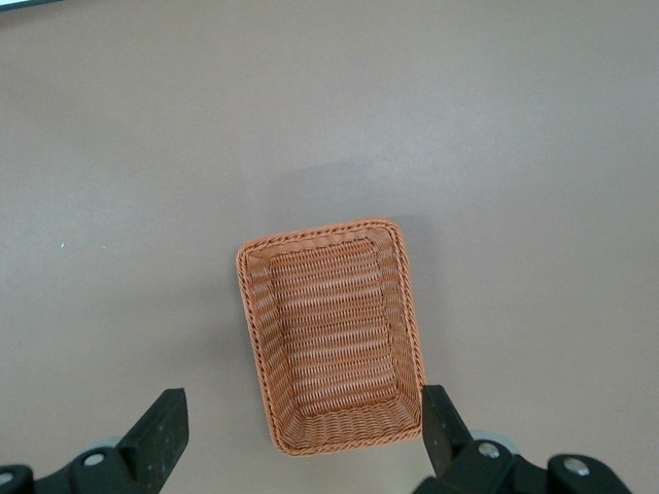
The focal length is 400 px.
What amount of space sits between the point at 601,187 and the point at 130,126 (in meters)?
0.732

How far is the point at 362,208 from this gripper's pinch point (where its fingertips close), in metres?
0.474

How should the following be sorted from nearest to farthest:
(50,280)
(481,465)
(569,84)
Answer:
(481,465) < (569,84) < (50,280)

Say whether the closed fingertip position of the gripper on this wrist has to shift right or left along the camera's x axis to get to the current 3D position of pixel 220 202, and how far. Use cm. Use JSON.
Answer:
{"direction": "left", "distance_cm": 16.4}

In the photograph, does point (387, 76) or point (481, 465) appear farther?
point (387, 76)

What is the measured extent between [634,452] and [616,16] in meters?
0.679

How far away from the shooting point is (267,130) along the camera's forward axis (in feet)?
1.998

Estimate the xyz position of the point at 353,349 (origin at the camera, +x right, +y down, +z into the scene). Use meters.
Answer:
(0.035, 0.162, 0.640)

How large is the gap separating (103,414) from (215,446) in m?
0.199

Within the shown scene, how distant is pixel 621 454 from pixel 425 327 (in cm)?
38.9

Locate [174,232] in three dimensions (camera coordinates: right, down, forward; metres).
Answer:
(-0.251, -0.026, 0.632)

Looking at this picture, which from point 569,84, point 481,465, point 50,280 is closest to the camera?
point 481,465

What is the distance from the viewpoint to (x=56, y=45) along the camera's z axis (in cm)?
60.5

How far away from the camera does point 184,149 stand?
24.27 inches

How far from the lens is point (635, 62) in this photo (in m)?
0.578

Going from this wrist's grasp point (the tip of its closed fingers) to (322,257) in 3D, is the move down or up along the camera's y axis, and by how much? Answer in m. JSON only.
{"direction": "up", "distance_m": 0.045}

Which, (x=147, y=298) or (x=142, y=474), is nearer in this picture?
(x=142, y=474)

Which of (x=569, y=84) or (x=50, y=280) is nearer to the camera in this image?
(x=569, y=84)

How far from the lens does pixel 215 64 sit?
1.968ft

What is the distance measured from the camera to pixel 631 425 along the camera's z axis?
643mm

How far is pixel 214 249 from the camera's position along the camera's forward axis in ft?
2.077

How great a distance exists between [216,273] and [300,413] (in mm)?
267

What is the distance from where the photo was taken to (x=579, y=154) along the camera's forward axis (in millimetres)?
597

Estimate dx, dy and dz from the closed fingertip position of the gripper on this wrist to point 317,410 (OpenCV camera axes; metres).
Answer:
(-0.013, 0.206, 0.490)

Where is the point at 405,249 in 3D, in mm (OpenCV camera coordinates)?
(102, 1, 555)

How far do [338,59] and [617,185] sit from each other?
46.4cm

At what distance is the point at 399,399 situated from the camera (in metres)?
0.641
